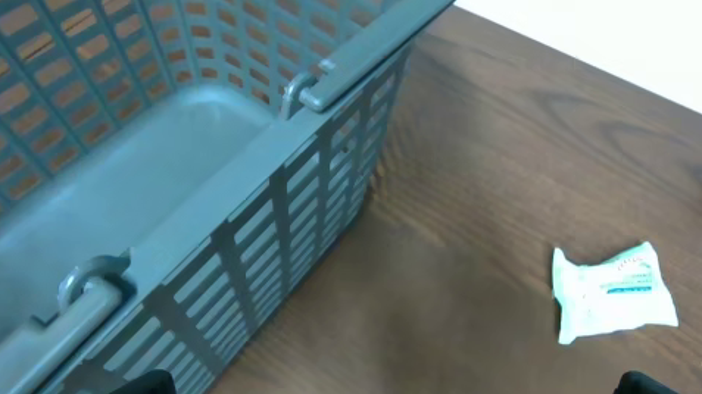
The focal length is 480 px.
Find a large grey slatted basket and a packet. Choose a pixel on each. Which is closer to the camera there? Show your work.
Large grey slatted basket: pixel (156, 99), depth ≈ 48.0 cm
Packet: pixel (614, 296), depth ≈ 43.2 cm
Compare the depths: 43.2 < 48.0
Closer: packet
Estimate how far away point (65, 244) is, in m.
0.410
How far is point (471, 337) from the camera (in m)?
0.432
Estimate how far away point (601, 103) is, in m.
0.593
